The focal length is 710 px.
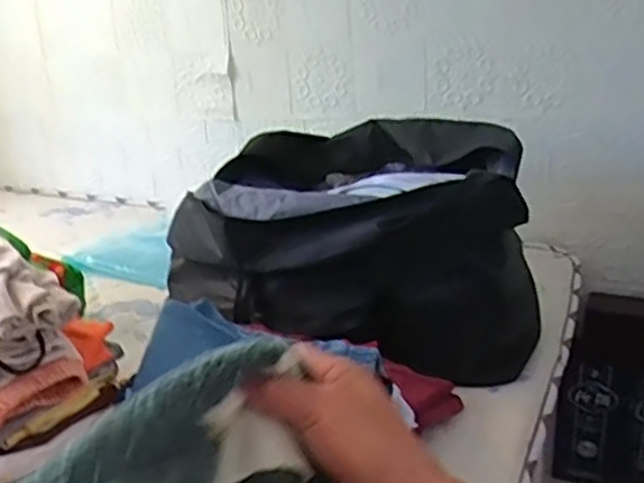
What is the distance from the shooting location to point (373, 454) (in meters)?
0.349

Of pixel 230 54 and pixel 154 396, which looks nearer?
pixel 154 396

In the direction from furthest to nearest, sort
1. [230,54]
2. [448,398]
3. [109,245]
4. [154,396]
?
[230,54] → [109,245] → [448,398] → [154,396]

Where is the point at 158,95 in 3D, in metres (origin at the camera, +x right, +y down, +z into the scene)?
(-0.441, -0.394, 1.906)

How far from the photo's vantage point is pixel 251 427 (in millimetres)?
379

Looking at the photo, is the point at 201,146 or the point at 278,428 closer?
the point at 278,428

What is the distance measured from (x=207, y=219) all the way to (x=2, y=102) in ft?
4.515

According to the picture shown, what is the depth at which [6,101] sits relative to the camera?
6.996ft

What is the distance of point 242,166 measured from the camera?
1.475 metres

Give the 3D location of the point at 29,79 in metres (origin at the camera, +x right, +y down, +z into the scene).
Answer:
(-0.854, -0.475, 2.063)

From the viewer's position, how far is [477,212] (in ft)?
3.006

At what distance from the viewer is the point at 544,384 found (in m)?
1.029

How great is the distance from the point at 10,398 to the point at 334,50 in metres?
1.221

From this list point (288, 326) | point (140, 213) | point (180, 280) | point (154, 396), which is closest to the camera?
point (154, 396)

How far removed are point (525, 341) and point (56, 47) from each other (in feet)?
5.171

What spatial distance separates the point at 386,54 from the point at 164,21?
61.4 centimetres

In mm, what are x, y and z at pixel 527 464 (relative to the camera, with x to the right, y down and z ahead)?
(252, 273, 861)

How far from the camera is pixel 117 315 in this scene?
4.200 feet

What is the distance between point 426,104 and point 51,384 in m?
1.174

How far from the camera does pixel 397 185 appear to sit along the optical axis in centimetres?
106.6

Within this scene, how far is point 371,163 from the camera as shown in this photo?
1.458 m

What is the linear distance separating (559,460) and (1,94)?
1.849m

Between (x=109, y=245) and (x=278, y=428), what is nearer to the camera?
(x=278, y=428)
